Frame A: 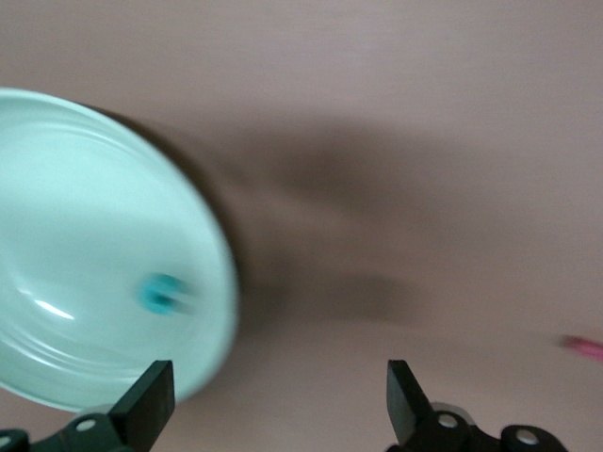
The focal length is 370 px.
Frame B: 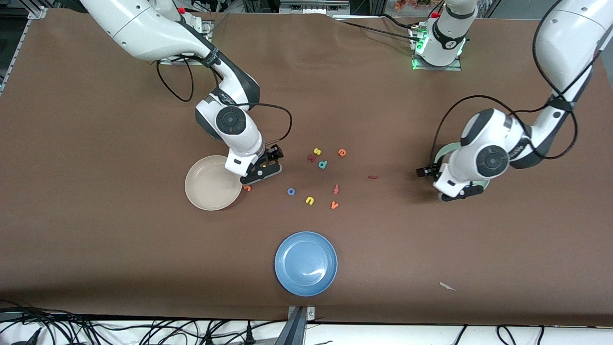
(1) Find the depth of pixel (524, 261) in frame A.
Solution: 20.2 centimetres
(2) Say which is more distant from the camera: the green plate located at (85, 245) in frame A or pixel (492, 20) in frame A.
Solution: the green plate located at (85, 245) in frame A
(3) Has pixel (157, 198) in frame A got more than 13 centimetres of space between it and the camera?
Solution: yes
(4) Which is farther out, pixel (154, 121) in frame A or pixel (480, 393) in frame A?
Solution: pixel (480, 393) in frame A
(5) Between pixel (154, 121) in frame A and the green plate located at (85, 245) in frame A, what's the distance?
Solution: 8.8 centimetres
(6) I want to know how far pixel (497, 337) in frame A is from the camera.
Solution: 22.1 centimetres
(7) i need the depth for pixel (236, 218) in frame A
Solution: 20.7 centimetres
